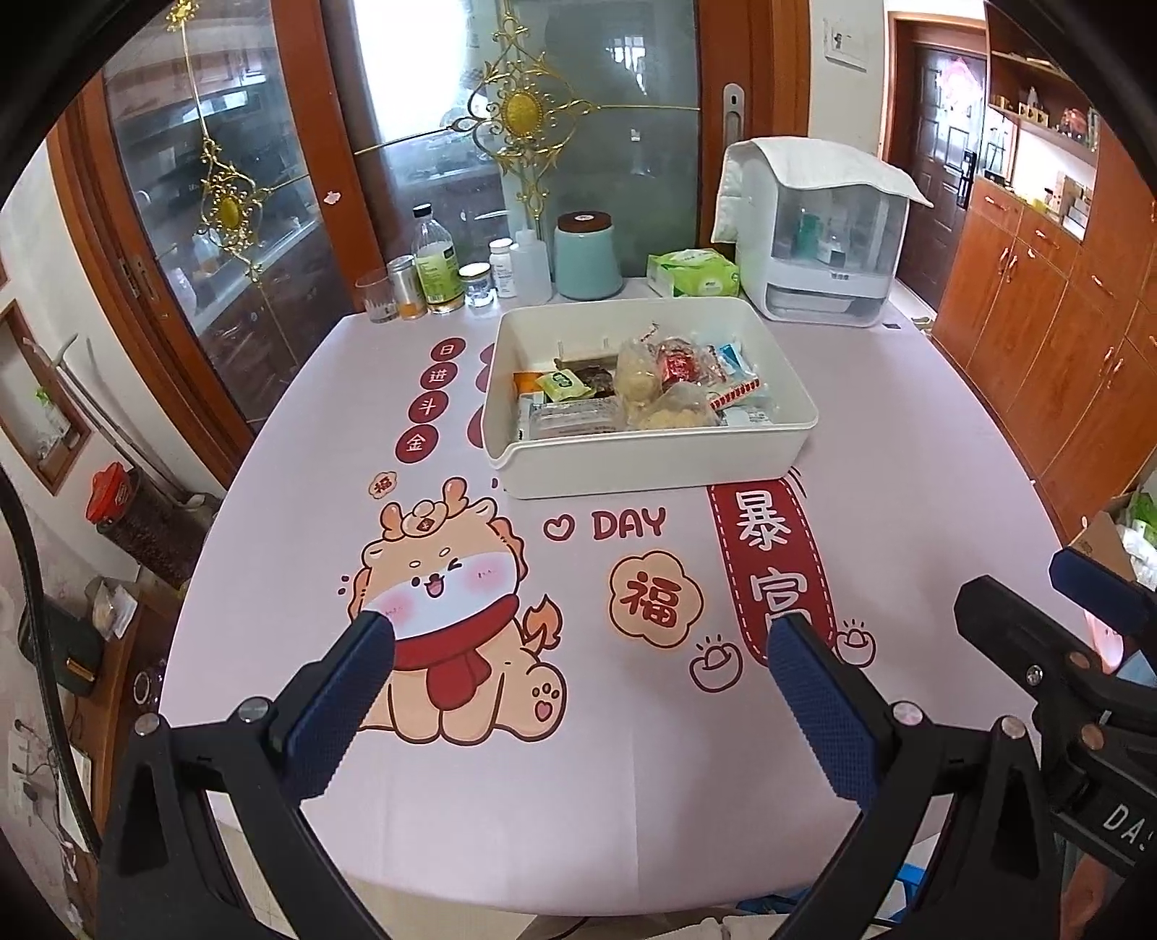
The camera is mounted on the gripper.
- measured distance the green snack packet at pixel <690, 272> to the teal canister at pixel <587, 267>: 16 cm.
